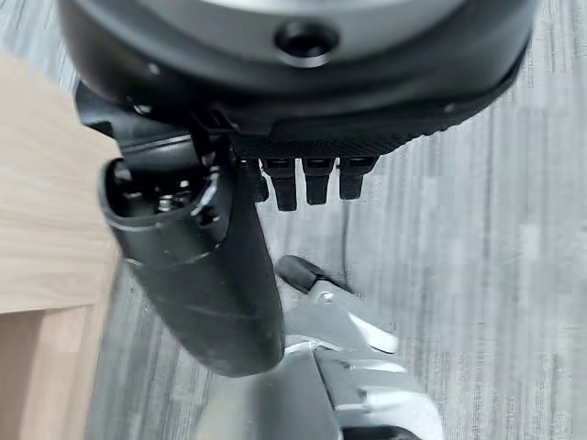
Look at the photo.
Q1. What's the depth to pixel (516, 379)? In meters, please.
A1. It's 0.542 m away.

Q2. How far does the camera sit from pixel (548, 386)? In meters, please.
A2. Maybe 0.532 m.

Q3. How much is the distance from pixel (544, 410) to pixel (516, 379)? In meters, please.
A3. It comes to 0.072 m.

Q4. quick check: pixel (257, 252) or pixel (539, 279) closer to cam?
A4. Pixel (257, 252) is closer.

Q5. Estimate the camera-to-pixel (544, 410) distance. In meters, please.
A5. Maybe 0.525 m.

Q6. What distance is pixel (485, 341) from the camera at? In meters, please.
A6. Roughly 0.559 m.

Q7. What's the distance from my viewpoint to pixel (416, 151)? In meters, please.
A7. Around 0.641 m.

